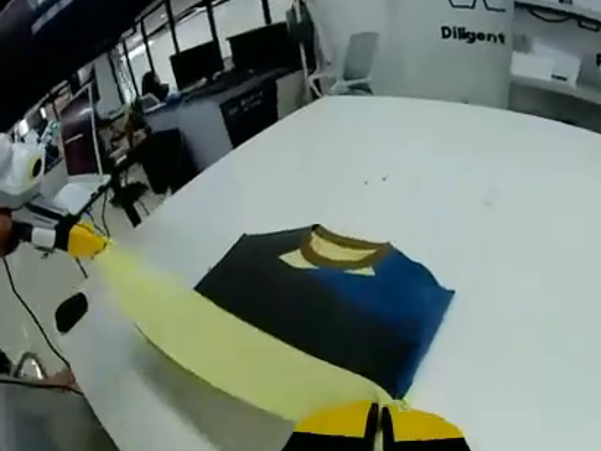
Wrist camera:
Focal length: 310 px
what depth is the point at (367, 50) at Looks like 194.4 centimetres.
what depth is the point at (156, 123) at Looks like 258.8 centimetres.
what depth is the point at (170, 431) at Looks like 27.9 centimetres.
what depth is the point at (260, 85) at Looks like 231.2 centimetres.
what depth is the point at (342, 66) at Looks like 235.8 centimetres.
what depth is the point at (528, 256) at Looks like 34.0 centimetres.
